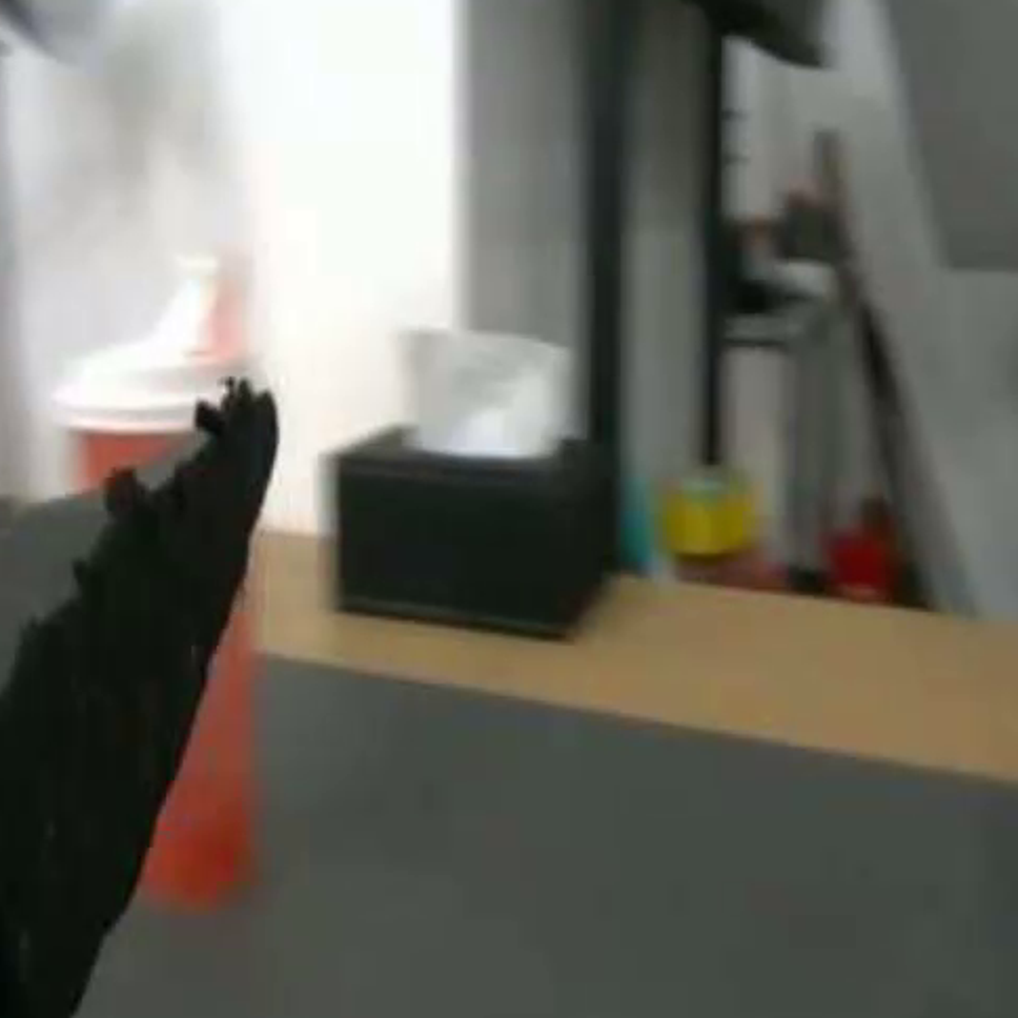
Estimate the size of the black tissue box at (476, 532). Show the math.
Actual size ~ 21.9 cm
Edge pixels: (335, 523), (608, 542)
Size in pixels = sqrt((608 - 335)**2 + (542 - 523)**2) = 274 px
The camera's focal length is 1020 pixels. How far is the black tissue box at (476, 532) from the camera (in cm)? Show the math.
Distance from the camera = focal length * actual size / size in pixels = 1020 * 21.9 / 274 = 81.5 cm
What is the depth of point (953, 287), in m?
3.139
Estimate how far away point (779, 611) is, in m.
0.854
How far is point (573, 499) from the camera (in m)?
0.781
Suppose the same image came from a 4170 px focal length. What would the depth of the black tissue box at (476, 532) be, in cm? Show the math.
Distance from the camera = focal length * actual size / size in pixels = 4170 * 21.9 / 274 = 333.3 cm
